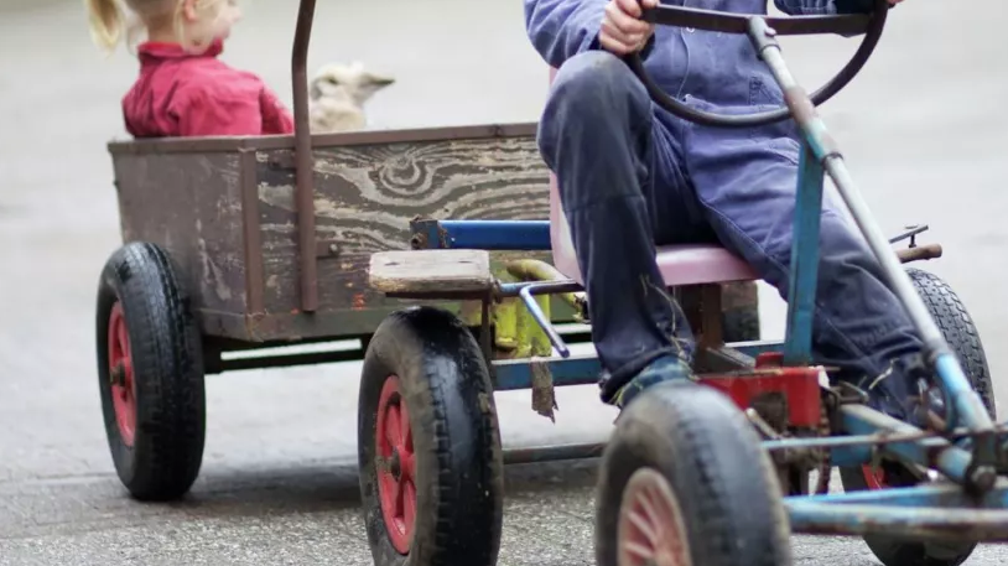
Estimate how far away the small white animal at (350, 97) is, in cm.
679.7
